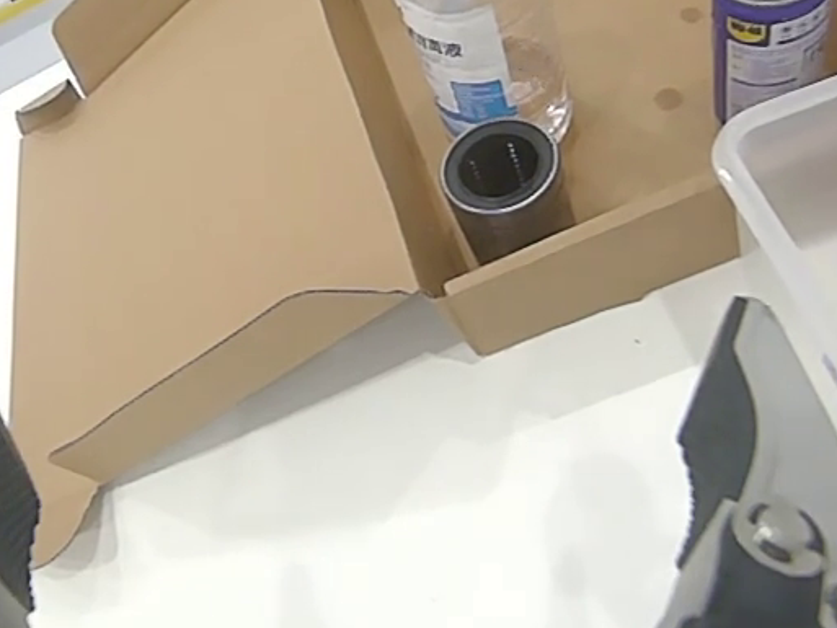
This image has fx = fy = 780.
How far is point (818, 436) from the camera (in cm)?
9.5
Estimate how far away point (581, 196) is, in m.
0.39
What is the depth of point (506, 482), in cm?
33.5
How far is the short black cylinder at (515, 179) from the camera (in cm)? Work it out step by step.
Physical size ≈ 4.9 cm
Edges: (451, 208), (560, 159)
Size in the image = √((560 − 451)² + (208 − 159)²) = 120 px
Depth = focal length × physical size ÷ size in the image = 780 × 4.9 ÷ 120 = 31.9 cm
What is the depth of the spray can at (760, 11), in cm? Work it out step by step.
Physical size ≈ 4.4 cm
Edges: (714, 10), (831, 14)
Size in the image = √((831 − 714)² + (14 − 10)²) = 117 px
Depth = focal length × physical size ÷ size in the image = 780 × 4.4 ÷ 117 = 29.3 cm
